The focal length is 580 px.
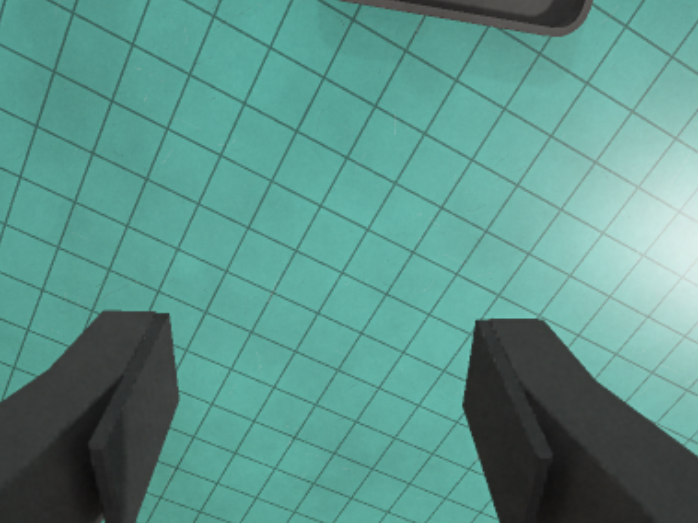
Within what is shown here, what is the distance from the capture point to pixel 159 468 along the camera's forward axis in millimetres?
357

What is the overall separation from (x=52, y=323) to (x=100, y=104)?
4.92 inches

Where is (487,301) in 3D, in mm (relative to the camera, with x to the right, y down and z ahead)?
(76, 22, 326)

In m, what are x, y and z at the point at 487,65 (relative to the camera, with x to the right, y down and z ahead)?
(0.063, -0.090, 0.278)

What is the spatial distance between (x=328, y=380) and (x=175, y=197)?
13.5cm

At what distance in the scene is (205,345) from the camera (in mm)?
325

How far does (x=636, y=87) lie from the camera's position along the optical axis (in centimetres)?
28.6

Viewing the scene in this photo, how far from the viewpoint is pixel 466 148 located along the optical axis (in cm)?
29.2

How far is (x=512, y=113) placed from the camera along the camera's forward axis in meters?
0.287

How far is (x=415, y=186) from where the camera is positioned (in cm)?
29.8

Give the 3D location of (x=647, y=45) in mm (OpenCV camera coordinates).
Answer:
(136, -99, 279)

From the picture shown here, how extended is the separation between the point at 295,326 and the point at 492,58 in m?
0.168

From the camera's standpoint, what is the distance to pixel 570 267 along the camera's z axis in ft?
1.054

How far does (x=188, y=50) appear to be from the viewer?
265mm

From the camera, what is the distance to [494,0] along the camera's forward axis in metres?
0.264
